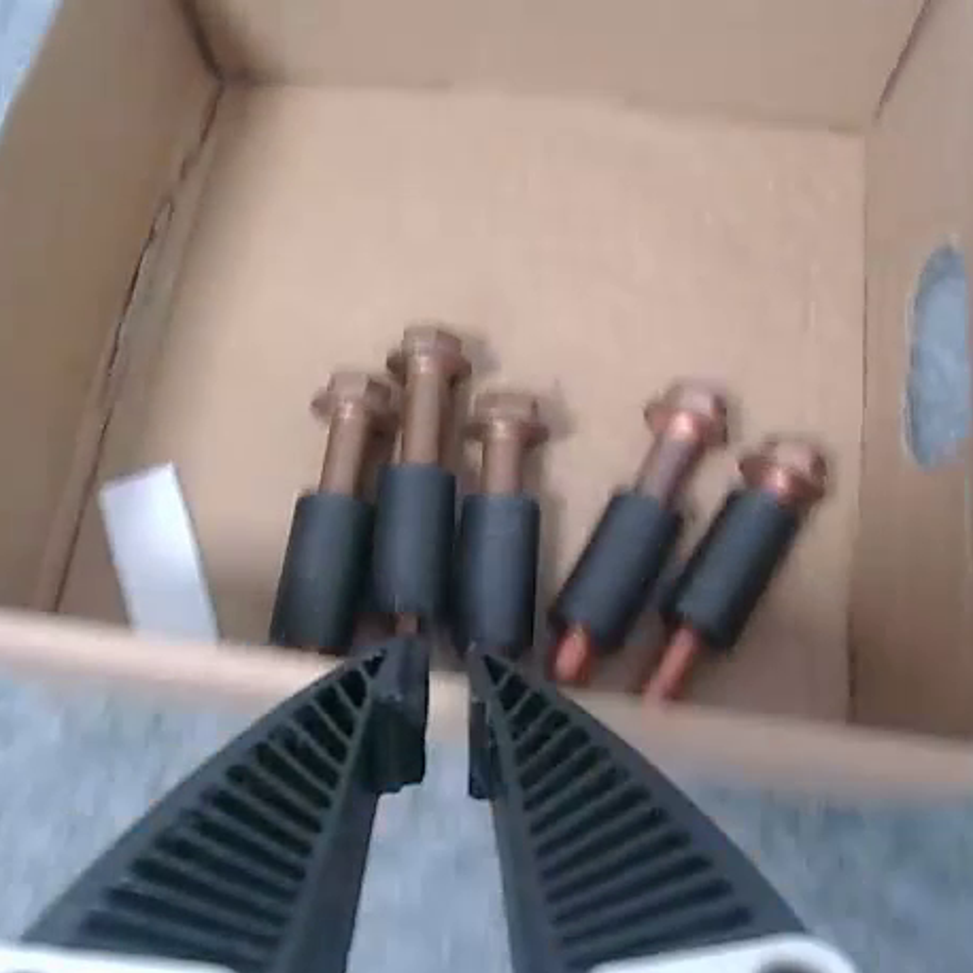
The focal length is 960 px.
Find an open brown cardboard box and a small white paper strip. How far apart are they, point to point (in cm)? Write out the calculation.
Open brown cardboard box: pixel (24, 360), depth ≈ 20.2 cm
Small white paper strip: pixel (160, 555), depth ≈ 22.5 cm
Gap across the image ≈ 4.7 cm
Depth gap = 22.5 - 20.2 = 2.3 cm
Total distance = √(gap across the image² + depth gap²) = √(4.7² + 2.3²) = 5.2 cm
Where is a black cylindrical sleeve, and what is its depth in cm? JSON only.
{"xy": [413, 540], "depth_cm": 21.0}
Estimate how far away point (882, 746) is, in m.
0.143
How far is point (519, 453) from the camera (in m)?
0.225
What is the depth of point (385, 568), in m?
0.208
